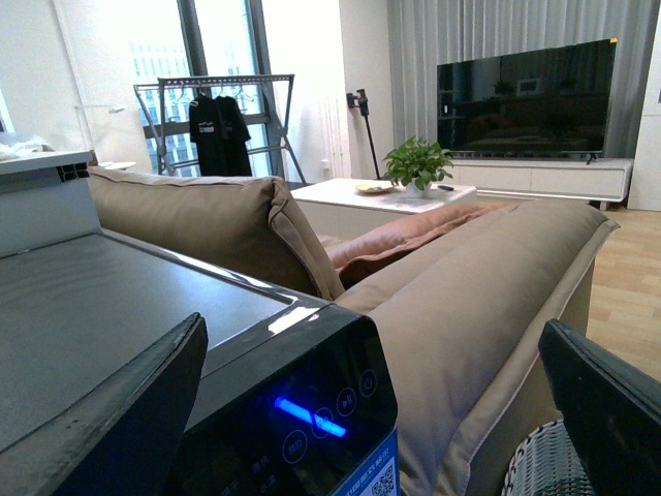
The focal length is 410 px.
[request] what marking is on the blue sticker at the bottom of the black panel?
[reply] It has a QR code with some white text beside it.
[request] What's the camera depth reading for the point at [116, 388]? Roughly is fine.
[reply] approximately 7 centimetres
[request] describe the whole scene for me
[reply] A living room with a tan sofa in the middle, and a grey-topped appliance with a glossy black touch panel up close on the left. Behind the sofa are a white table with a potted plant, a TV on a low white cabinet, and black clothes on a rack by the window. Dark gripper fingers show at the lower left and right edges.
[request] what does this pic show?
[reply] A gripper's view of a living room, with a black touch panel in front of a tan sofa and a TV in the background.
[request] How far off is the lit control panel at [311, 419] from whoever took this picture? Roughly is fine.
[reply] approximately 24 centimetres
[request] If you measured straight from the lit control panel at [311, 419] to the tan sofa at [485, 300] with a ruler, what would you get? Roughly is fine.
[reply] approximately 44 centimetres
